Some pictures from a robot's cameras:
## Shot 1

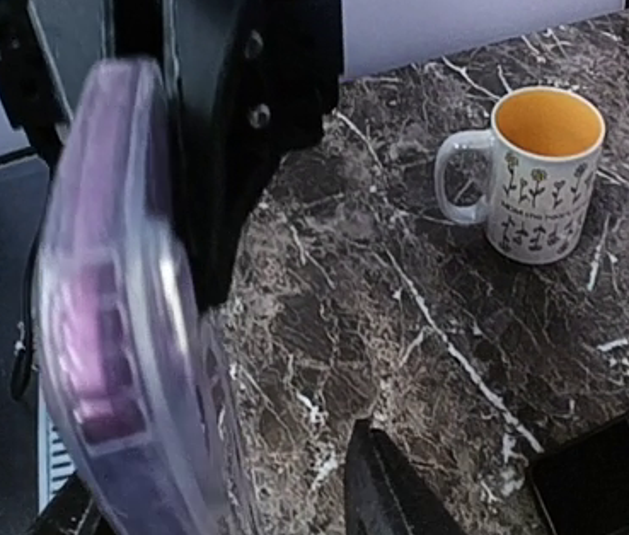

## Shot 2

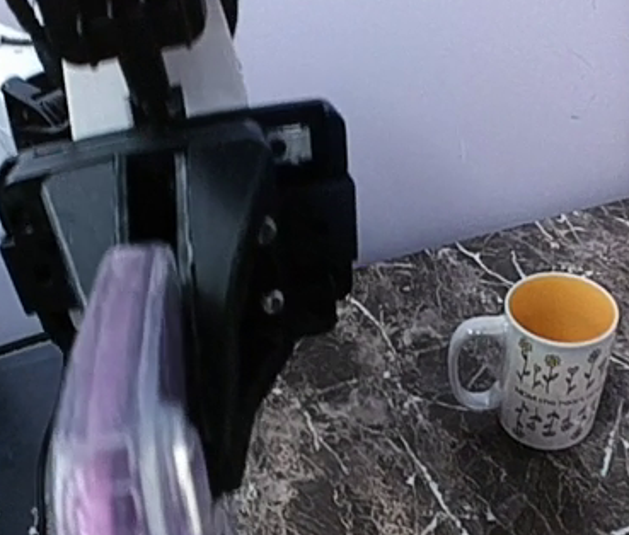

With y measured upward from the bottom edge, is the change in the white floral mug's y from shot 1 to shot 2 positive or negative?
Negative
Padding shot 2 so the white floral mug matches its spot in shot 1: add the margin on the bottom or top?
Bottom
